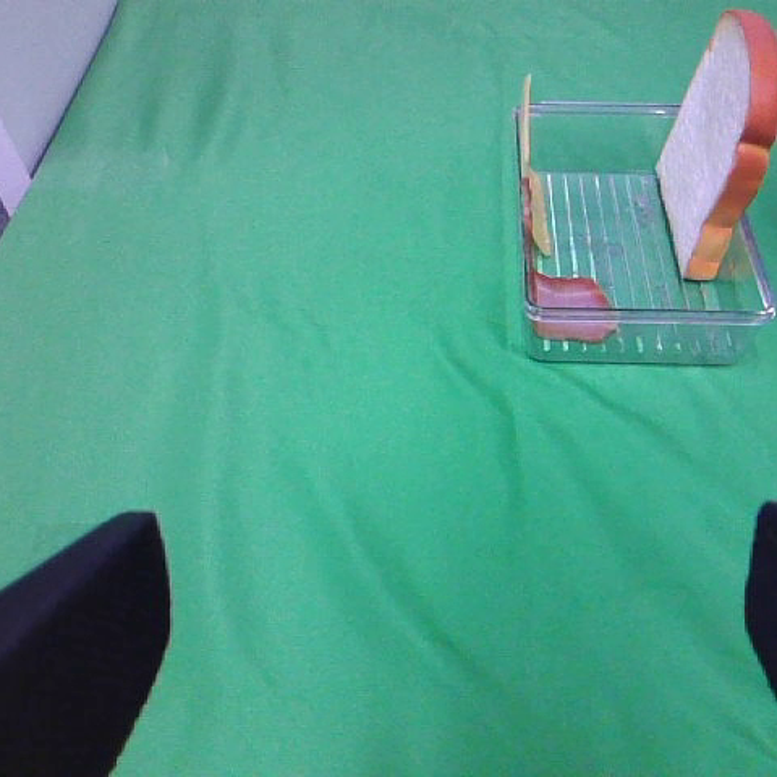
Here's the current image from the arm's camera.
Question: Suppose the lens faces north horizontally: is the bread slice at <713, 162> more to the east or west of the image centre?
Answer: east

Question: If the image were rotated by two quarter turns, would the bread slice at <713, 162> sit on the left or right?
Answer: left

